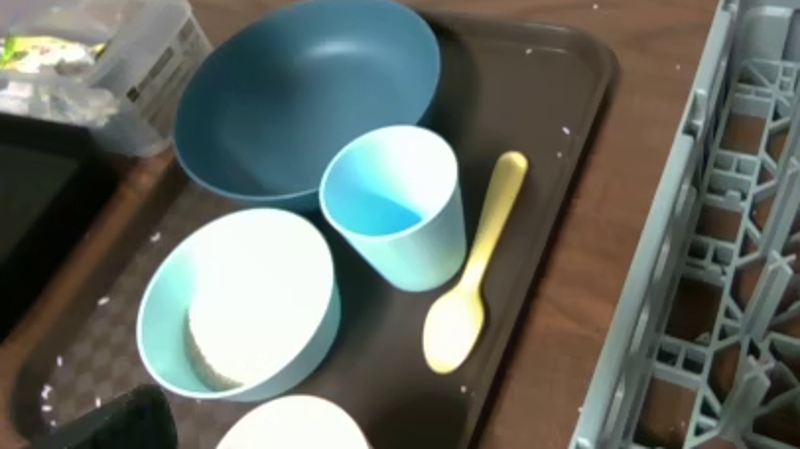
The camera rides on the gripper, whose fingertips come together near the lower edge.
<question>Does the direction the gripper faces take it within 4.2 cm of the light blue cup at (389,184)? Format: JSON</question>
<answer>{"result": false}</answer>
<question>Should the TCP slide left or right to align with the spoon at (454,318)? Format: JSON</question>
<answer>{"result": "left"}</answer>
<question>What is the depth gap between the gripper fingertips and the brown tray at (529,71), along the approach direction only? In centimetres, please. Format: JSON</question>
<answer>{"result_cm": 42.3}</answer>
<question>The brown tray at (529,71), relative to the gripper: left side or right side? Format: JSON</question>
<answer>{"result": "right"}</answer>
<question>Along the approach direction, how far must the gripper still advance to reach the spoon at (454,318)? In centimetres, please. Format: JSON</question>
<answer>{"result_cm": 24.6}</answer>
